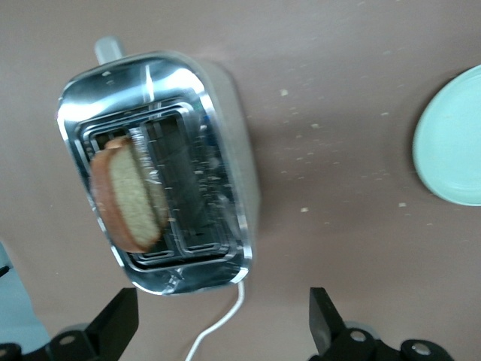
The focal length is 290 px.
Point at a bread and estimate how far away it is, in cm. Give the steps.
Location: (131, 203)
Opposite edges: (105, 146), (151, 246)
Size in pixels = √((151 - 105)² + (246 - 146)²) = 110 px
True size ≈ 10.2 cm
Depth = focal length × true size / size in pixels = 290 × 10.2 / 110 = 26.9 cm
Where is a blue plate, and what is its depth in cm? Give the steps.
Location: (446, 146)
Opposite edges: (447, 85), (447, 199)
Size in pixels = 199 - 85 = 114 px
True size ≈ 16.2 cm
Depth = focal length × true size / size in pixels = 290 × 16.2 / 114 = 41.2 cm
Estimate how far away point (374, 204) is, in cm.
45.5
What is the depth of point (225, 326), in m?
0.569
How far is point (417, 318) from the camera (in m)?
0.519
